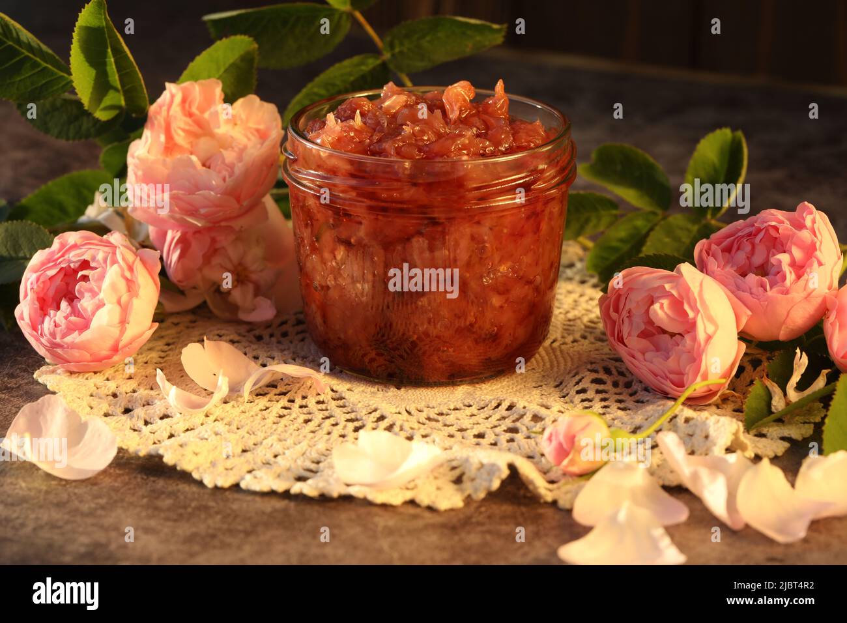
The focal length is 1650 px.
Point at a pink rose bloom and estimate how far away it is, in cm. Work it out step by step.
Location: (206, 158)
Edges: (129, 211), (275, 107)
Span in the image = √((275 - 129)² + (211 - 107)²) = 179 px
Physical span ≈ 5.4 cm
Depth = focal length · physical span / span in the image = 1650 · 5.4 / 179 = 49.8 cm
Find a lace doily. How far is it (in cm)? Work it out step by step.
Location: (432, 415)
Edges: (47, 386), (818, 409)
Span in the image = √((818 - 47)² + (409 - 386)²) = 771 px
Physical span ≈ 21.7 cm
Depth = focal length · physical span / span in the image = 1650 · 21.7 / 771 = 46.4 cm
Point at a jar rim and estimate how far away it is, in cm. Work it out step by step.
Location: (425, 88)
Edges: (288, 126), (570, 129)
Span in the image = √((570 - 288)² + (129 - 126)²) = 282 px
Physical span ≈ 8.3 cm
Depth = focal length · physical span / span in the image = 1650 · 8.3 / 282 = 48.6 cm
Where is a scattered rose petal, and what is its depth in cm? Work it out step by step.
Location: (237, 369)
Edges: (181, 358), (325, 384)
Span in the image = √((325 - 181)² + (384 - 358)²) = 146 px
Physical span ≈ 4.3 cm
Depth = focal length · physical span / span in the image = 1650 · 4.3 / 146 = 48.6 cm
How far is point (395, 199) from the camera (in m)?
0.455
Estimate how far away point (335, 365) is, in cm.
49.3
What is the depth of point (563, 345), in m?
0.511
